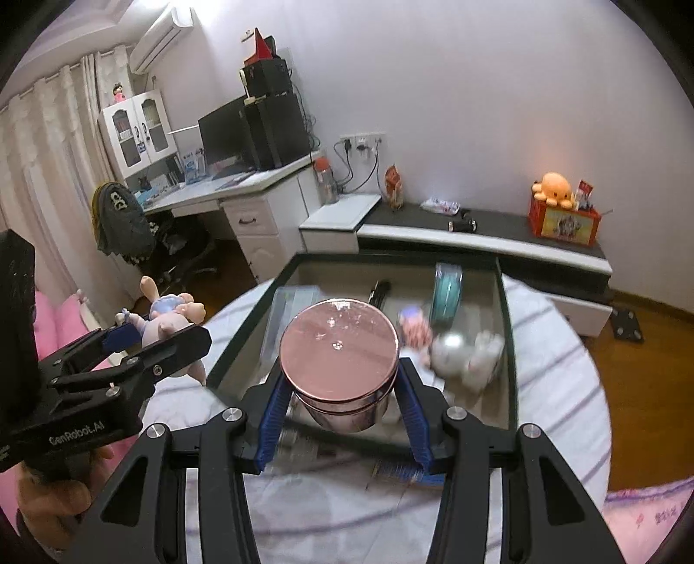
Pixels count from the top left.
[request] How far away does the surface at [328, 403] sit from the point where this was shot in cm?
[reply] 8.6 centimeters
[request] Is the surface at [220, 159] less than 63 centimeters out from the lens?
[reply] no
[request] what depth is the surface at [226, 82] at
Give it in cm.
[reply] 119.9 centimeters
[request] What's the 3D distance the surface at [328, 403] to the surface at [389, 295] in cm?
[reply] 27.9 centimeters
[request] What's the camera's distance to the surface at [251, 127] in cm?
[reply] 102.8 centimeters
